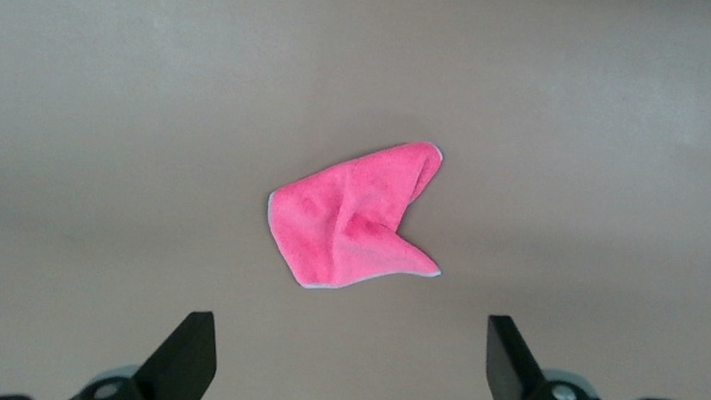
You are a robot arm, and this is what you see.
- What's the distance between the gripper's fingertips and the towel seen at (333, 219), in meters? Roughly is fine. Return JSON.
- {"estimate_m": 0.41}
